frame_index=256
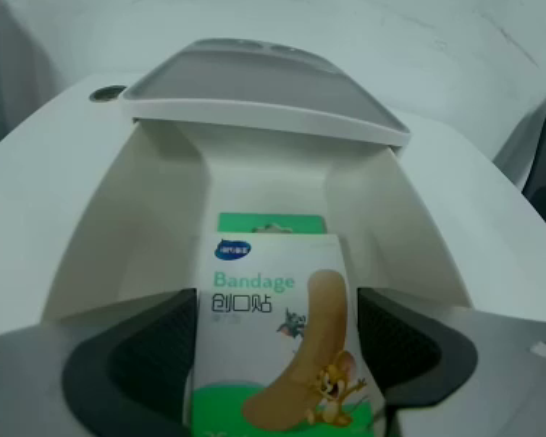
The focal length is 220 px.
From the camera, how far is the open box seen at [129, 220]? ~11.2 cm.
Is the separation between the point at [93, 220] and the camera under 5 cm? No.
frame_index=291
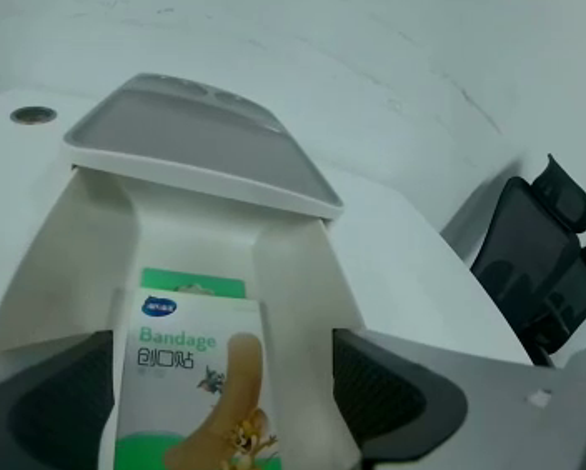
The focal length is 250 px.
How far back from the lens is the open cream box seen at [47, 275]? ~8.4 cm.
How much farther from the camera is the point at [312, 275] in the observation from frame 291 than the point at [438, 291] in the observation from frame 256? 8.1 cm.
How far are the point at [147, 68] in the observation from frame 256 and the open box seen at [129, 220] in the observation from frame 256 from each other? ~41.2 cm.
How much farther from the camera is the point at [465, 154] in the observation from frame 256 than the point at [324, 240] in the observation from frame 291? 17.8 cm.
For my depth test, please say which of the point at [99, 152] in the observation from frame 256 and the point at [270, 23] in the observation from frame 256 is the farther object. The point at [270, 23] in the observation from frame 256.
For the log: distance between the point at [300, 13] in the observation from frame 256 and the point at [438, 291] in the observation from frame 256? ~45.2 cm.
